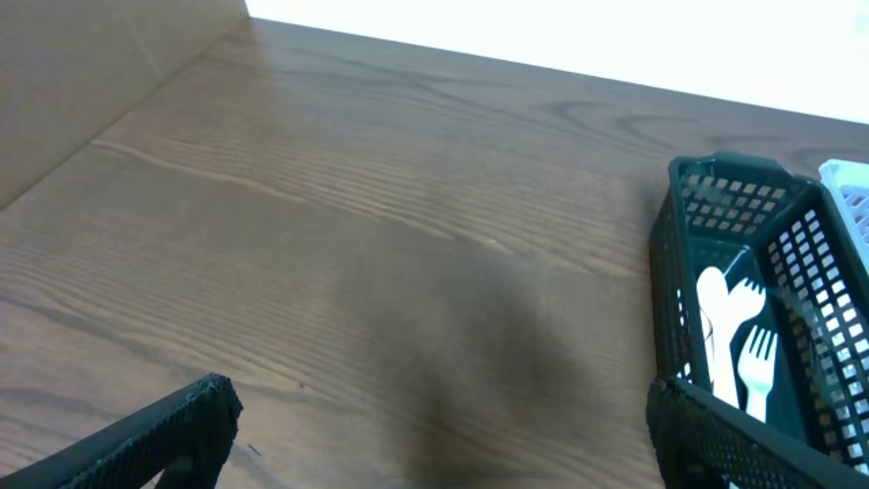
Between the black basket seen at (750, 222) and the fork seen at (755, 367), which lies closer to the gripper fingers?
fork
